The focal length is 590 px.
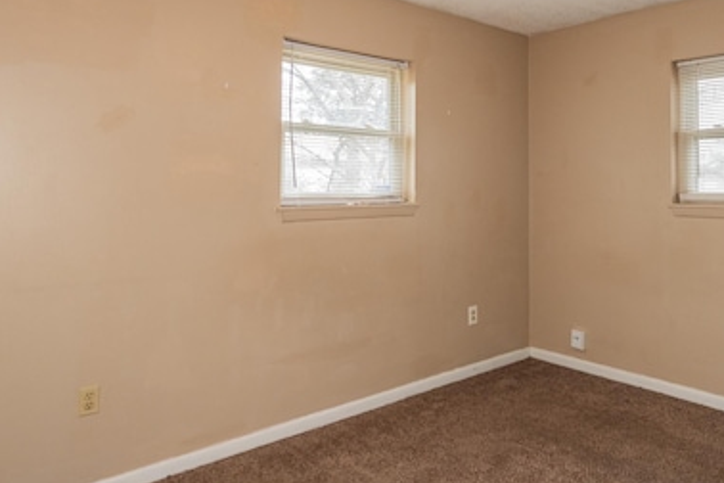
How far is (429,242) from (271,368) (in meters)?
1.24

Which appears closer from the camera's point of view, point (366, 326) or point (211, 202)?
point (211, 202)

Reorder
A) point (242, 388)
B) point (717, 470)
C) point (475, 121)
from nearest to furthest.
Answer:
point (717, 470) < point (242, 388) < point (475, 121)

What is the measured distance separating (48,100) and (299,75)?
3.85ft

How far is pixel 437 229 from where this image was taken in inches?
150

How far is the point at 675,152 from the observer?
132 inches

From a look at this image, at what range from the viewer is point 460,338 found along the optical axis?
397cm

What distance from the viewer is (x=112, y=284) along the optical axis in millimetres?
2738

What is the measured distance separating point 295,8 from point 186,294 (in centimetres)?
154

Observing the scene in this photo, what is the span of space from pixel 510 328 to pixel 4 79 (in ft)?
10.8

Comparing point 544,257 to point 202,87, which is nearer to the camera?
point 202,87

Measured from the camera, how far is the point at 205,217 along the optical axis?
2.94m

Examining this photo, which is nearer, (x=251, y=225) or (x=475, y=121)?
(x=251, y=225)

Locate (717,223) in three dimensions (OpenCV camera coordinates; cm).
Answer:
(207, -10, 316)

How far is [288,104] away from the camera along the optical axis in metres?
3.19

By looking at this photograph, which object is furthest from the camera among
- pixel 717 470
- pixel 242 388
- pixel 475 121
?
pixel 475 121

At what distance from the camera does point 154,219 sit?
281 centimetres

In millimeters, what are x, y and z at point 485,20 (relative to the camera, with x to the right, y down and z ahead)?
(841, -1511, 3820)

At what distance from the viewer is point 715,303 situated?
3206mm

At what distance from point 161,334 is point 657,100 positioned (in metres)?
3.04

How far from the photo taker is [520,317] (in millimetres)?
4323

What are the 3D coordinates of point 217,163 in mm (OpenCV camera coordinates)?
(-675, -383, 2955)

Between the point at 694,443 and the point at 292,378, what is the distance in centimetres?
208
